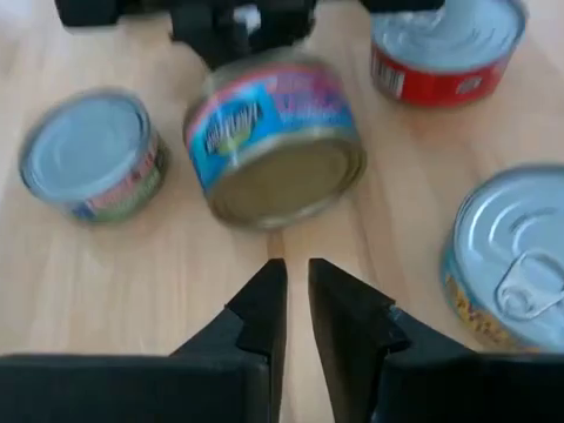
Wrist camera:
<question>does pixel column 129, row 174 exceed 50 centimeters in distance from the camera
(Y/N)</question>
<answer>N</answer>
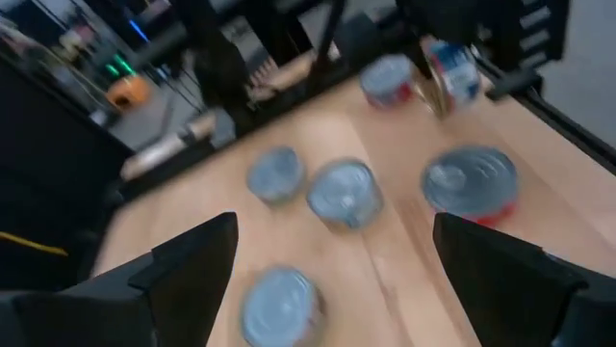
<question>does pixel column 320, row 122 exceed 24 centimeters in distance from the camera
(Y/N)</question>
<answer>Y</answer>
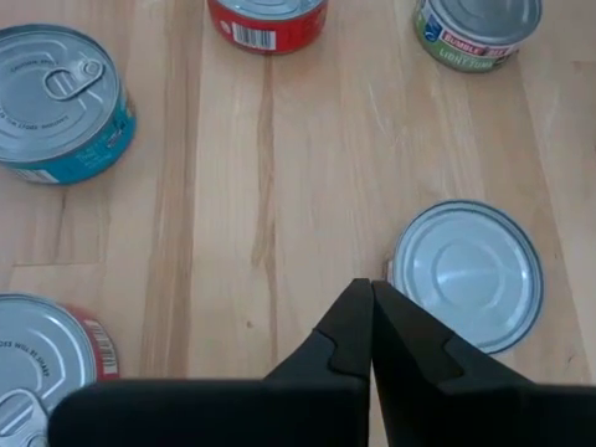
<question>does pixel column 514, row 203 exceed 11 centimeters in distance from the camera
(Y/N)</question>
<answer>Y</answer>
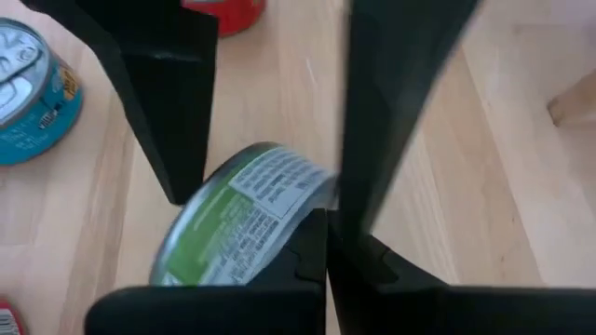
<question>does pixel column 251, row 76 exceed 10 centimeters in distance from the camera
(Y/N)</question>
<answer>Y</answer>
